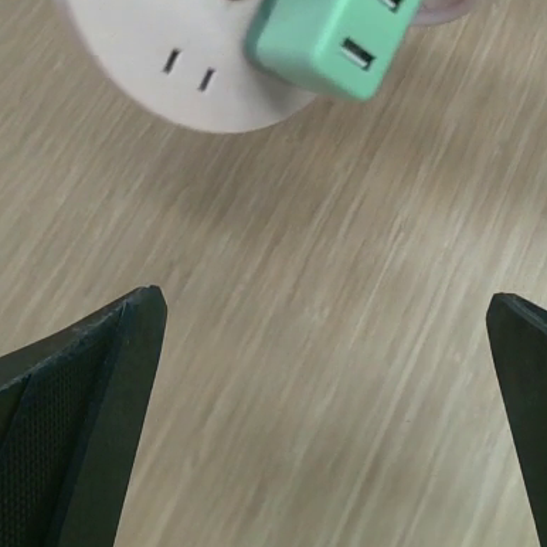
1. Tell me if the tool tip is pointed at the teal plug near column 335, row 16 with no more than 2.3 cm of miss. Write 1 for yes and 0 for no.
0
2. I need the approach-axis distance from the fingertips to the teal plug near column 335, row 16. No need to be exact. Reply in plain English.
For the fingertips to be even with the teal plug near column 335, row 16, the arm must advance 6 cm.
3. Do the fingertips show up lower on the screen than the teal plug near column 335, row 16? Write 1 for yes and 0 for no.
1.
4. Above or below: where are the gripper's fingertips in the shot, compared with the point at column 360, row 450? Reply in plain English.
In the shot, the gripper's fingertips are above the point at column 360, row 450.
